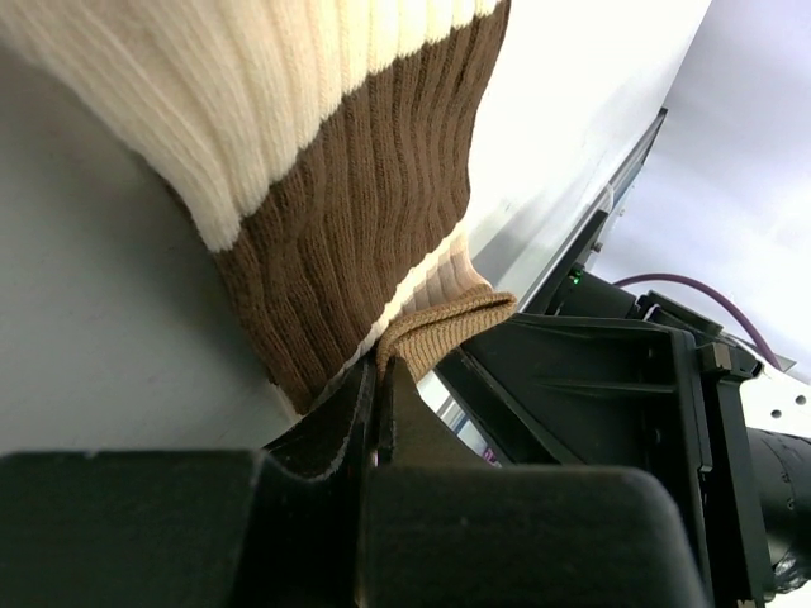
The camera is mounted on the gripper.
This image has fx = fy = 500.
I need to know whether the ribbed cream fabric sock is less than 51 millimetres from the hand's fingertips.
No.
